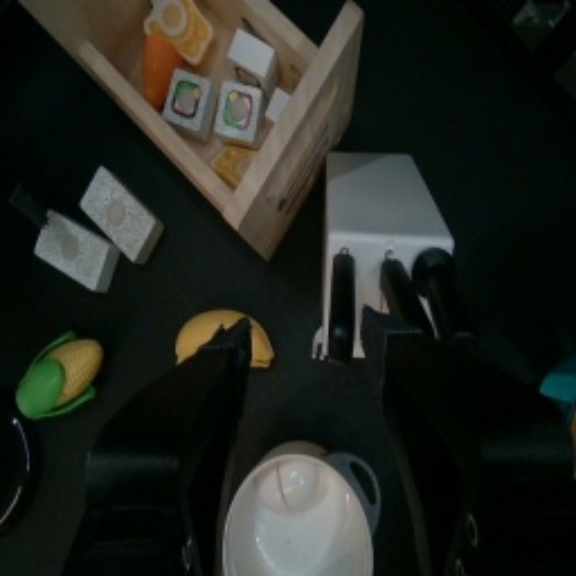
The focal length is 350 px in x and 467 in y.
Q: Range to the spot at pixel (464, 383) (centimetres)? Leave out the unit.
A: 8.5
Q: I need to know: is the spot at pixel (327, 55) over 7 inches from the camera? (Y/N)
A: Y
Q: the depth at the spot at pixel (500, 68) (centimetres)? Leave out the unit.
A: 33.8
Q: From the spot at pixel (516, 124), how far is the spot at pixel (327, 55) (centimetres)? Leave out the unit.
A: 22.4
